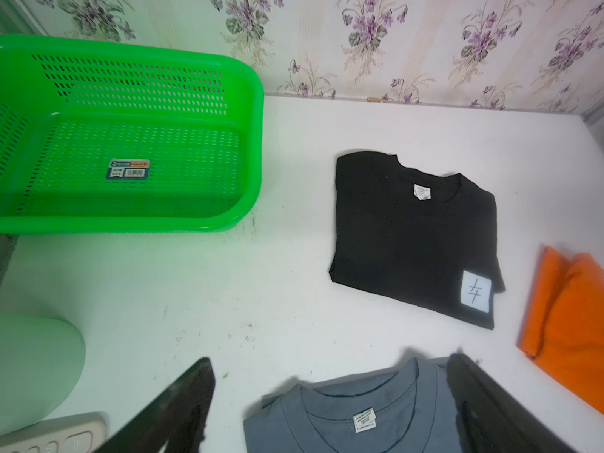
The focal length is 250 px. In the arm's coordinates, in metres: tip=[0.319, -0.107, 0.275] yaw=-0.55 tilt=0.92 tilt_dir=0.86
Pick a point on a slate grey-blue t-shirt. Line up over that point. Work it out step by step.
Slate grey-blue t-shirt: pixel (307, 422)
Spot straight below the gripper: (292, 353)
Error right in the picture: about 0.020 m
Error up in the picture: about -0.067 m
Picture right, in the arm's axes = (cos(yaw), sin(yaw)) = (cos(-0.55), sin(-0.55)) = (0.853, -0.523)
Picture up, in the arm's axes = (-sin(yaw), cos(yaw)) = (0.523, 0.853)
Move = error right * picture right + error up * picture up = 0.020 * (0.853, -0.523) + (-0.067) * (0.523, 0.853) = (-0.018, -0.068) m
New position = tip + move = (0.319, -0.107) + (-0.018, -0.068) = (0.301, -0.175) m
Distance to move = sqrt((-0.018)^2 + (-0.068)^2) = 0.070 m
Lined up to begin with (within 0.02 m)? 0.070 >= 0.02, so no
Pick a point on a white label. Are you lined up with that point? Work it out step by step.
White label: pixel (476, 287)
Spot straight below the gripper: (292, 353)
Error right in the picture: about 0.283 m
Error up in the picture: about 0.089 m
Picture right, in the arm's axes = (cos(yaw), sin(yaw)) = (cos(-0.55), sin(-0.55)) = (0.853, -0.523)
Picture up, in the arm's axes = (-sin(yaw), cos(yaw)) = (0.523, 0.853)
Move = error right * picture right + error up * picture up = 0.283 * (0.853, -0.523) + 0.089 * (0.523, 0.853) = (0.288, -0.072) m
New position = tip + move = (0.319, -0.107) + (0.288, -0.072) = (0.607, -0.179) m
Distance to move = sqrt(0.288^2 + (-0.072)^2) = 0.297 m
Lined up (within 0.02 m)? 0.297 >= 0.02, so no
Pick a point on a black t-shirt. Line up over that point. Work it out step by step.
Black t-shirt: pixel (415, 253)
Spot straight below the gripper: (292, 353)
Error right in the picture: about 0.184 m
Error up in the picture: about 0.135 m
Picture right, in the arm's axes = (cos(yaw), sin(yaw)) = (cos(-0.55), sin(-0.55)) = (0.853, -0.523)
Picture up, in the arm's axes = (-sin(yaw), cos(yaw)) = (0.523, 0.853)
Move = error right * picture right + error up * picture up = 0.184 * (0.853, -0.523) + 0.135 * (0.523, 0.853) = (0.228, 0.019) m
New position = tip + move = (0.319, -0.107) + (0.228, 0.019) = (0.547, -0.088) m
Distance to move = sqrt(0.228^2 + 0.019^2) = 0.229 m
Lined up to begin with (within 0.02 m)? 0.229 >= 0.02, so no
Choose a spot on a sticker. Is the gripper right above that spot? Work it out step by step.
Sticker: pixel (126, 168)
Spot straight below the gripper: (292, 353)
Error right in the picture: about -0.267 m
Error up in the picture: about 0.237 m
Picture right, in the arm's axes = (cos(yaw), sin(yaw)) = (cos(-0.55), sin(-0.55)) = (0.853, -0.523)
Picture up, in the arm's axes = (-sin(yaw), cos(yaw)) = (0.523, 0.853)
Move = error right * picture right + error up * picture up = -0.267 * (0.853, -0.523) + 0.237 * (0.523, 0.853) = (-0.104, 0.342) m
New position = tip + move = (0.319, -0.107) + (-0.104, 0.342) = (0.215, 0.235) m
Distance to move = sqrt((-0.104)^2 + 0.342^2) = 0.357 m
Lined up (within 0.02 m)? 0.357 >= 0.02, so no
